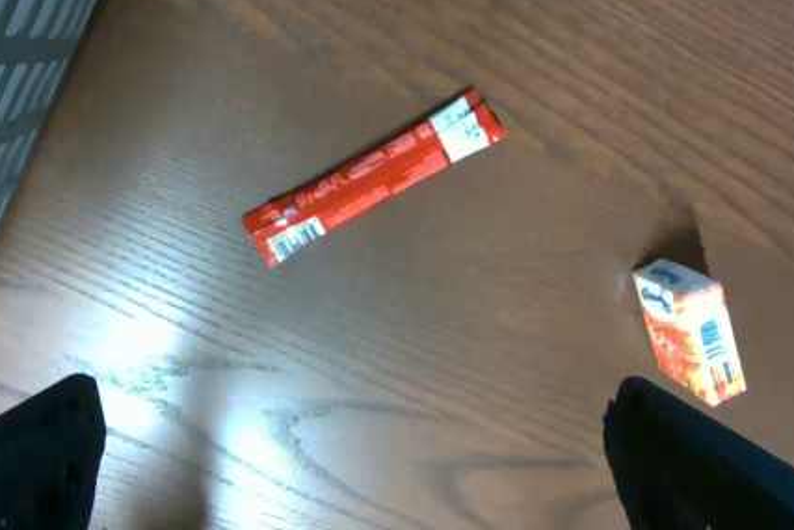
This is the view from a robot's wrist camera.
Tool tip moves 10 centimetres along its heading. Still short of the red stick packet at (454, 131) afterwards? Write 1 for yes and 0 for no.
1
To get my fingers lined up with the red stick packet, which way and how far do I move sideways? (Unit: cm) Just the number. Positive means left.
-6.1
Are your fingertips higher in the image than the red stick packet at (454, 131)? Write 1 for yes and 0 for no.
0
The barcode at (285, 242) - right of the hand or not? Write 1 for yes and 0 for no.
0
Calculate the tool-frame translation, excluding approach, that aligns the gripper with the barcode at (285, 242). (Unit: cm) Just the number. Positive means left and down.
3.7, 10.8
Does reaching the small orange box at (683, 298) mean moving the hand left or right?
right
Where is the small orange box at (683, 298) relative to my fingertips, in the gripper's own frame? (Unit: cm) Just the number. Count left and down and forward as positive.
-18.9, 13.0, 20.9
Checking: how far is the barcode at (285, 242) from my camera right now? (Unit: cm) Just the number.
35.3
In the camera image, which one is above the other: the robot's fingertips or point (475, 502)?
the robot's fingertips
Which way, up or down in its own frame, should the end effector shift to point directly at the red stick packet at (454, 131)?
down
